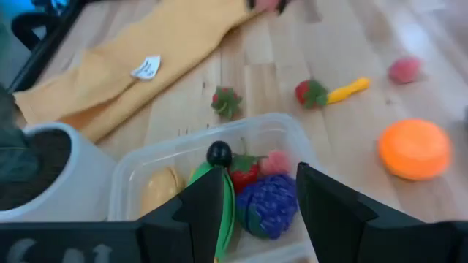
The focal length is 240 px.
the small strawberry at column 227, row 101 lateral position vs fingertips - 2 cm left.
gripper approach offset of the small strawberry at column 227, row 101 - 18 cm.
